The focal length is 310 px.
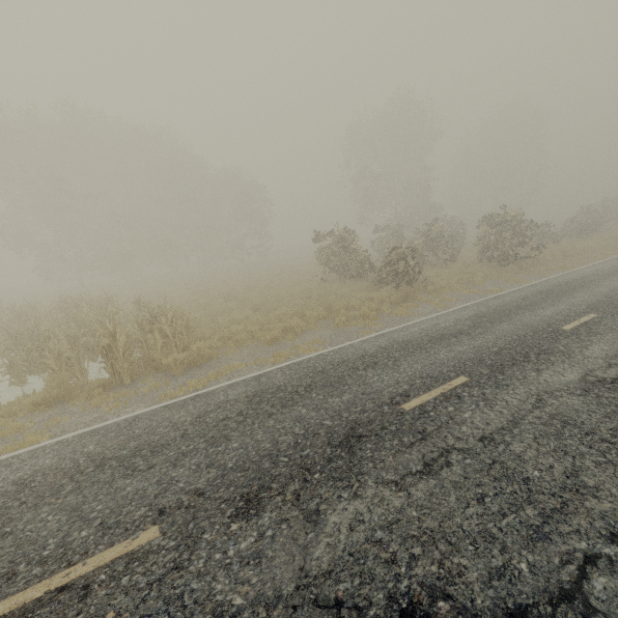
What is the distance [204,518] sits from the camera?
12.6 feet

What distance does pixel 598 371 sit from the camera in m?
6.08

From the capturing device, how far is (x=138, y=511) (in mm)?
4055

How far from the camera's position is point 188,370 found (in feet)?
30.1

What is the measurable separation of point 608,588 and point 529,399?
122 inches

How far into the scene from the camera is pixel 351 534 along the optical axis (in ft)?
11.3

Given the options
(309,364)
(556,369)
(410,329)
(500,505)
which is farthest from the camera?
(410,329)

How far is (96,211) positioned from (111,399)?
33.0 metres

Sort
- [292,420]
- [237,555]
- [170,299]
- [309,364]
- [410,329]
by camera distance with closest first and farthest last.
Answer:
[237,555], [292,420], [309,364], [410,329], [170,299]

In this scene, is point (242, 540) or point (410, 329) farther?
point (410, 329)

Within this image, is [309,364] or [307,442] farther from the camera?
[309,364]

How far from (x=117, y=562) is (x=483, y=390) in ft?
19.9

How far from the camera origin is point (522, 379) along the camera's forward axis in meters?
6.10

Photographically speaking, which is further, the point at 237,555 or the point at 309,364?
the point at 309,364

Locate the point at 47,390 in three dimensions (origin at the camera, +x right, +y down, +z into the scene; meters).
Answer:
(-6.99, 2.18, 8.27)

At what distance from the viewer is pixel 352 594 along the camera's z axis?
289 centimetres

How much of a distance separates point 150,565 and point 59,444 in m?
4.00

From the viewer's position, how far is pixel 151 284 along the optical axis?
3112 cm

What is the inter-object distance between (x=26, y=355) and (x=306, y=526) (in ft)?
39.1

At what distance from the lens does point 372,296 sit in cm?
1529
